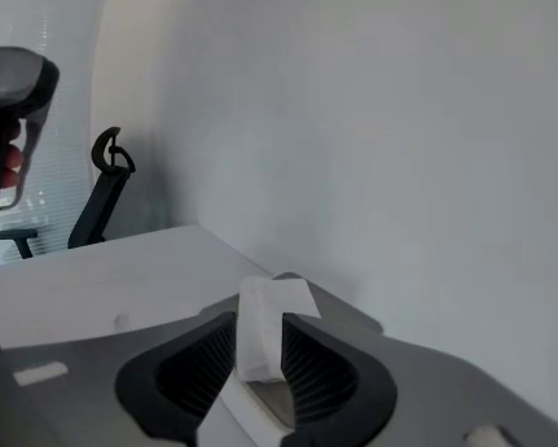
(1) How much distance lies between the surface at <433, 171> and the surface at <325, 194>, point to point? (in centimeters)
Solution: The distance is about 13.6 cm.
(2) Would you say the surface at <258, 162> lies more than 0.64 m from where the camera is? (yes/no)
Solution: no
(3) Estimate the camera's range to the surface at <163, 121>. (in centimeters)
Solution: Roughly 64.8 cm from the viewpoint.
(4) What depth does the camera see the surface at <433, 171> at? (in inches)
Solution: 7.1 in.
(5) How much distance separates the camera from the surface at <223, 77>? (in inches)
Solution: It's roughly 14.3 in from the lens.
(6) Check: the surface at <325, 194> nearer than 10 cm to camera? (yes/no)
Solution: no
